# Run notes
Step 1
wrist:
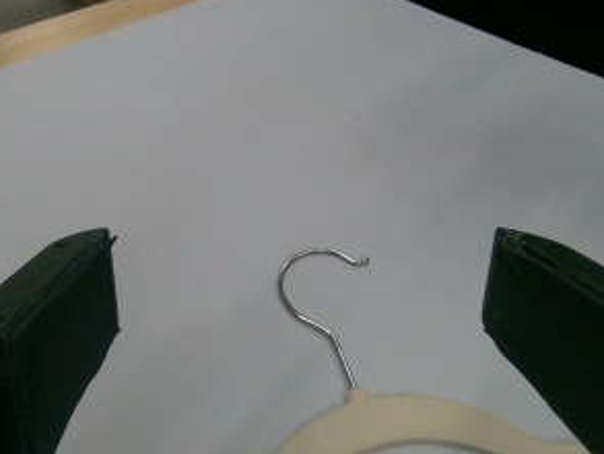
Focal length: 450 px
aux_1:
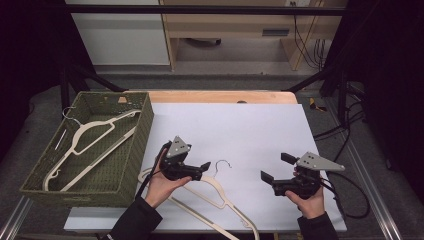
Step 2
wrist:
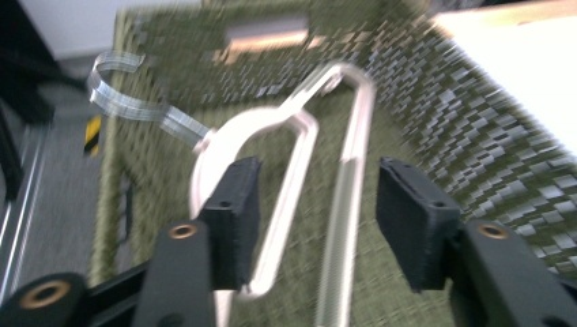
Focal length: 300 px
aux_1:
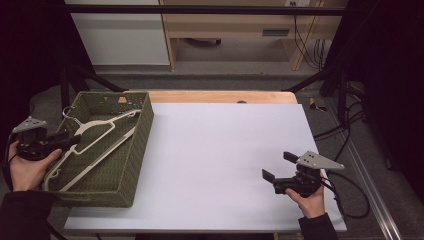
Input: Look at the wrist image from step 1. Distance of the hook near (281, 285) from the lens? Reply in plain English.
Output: 22.6 centimeters from the camera.
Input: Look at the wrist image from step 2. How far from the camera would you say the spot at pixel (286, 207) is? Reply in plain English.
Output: Close to 26.6 centimeters.
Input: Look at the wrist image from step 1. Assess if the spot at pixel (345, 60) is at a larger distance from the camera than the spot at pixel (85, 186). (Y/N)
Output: Y
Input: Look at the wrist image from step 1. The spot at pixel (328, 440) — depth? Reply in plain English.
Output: The depth is 18.1 centimeters.
